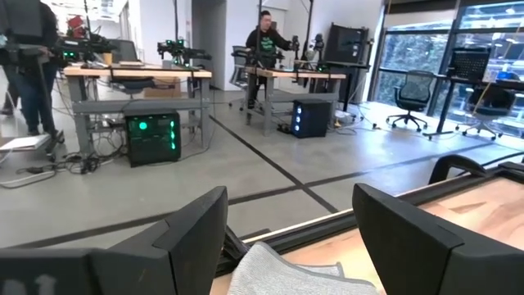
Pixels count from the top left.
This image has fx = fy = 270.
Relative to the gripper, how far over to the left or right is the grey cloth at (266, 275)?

0.9 centimetres to the left.

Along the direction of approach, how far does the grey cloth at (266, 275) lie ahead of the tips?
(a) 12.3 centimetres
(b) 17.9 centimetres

a

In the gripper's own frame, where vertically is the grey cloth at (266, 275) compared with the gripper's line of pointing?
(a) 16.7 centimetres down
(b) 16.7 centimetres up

a

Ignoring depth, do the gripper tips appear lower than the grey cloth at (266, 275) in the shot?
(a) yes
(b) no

b

